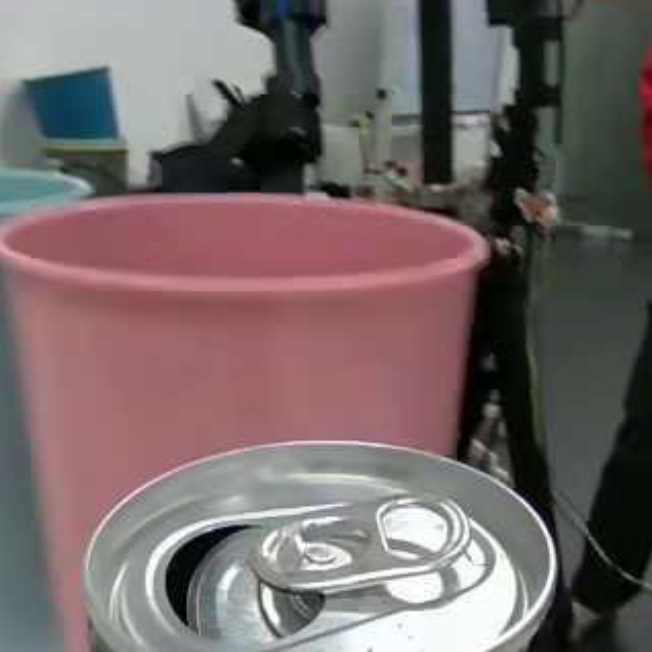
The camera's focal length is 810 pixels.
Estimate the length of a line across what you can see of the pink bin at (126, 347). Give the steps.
Physical span ~ 14.0 cm
Edge pixels: (33, 464), (459, 388)
Apparent span = sqrt((459 - 33)**2 + (464 - 388)**2) = 433 px
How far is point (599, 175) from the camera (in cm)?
609.5
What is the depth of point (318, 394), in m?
0.219
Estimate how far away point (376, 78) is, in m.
3.666
